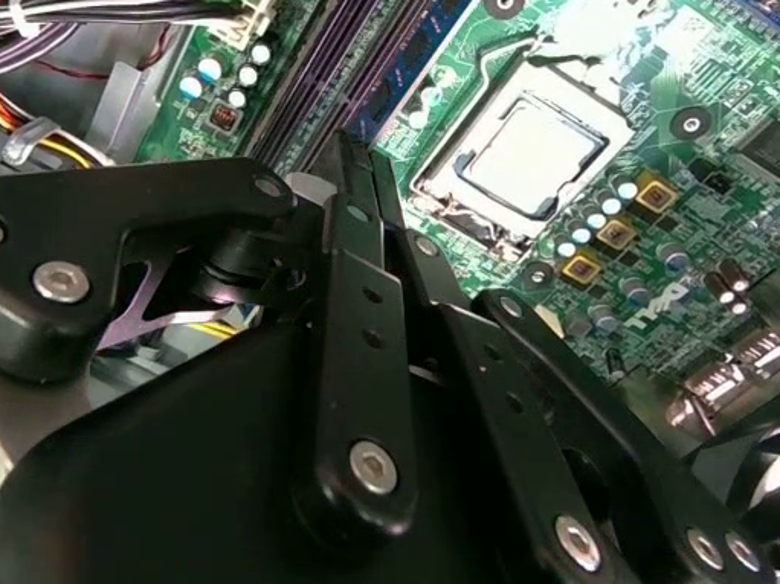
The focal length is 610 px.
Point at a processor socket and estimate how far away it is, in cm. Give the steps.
Location: (539, 137)
Edge pixels: (471, 105), (569, 203)
Apparent size = sqrt((569 - 471)^2 + (203 - 105)^2) = 139 px
True size: about 4.9 cm
Distance from the camera = focal length * true size / apparent size = 610 * 4.9 / 139 = 21.5 cm
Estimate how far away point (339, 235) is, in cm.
10.9
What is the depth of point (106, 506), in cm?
5.4
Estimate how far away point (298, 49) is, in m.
0.20
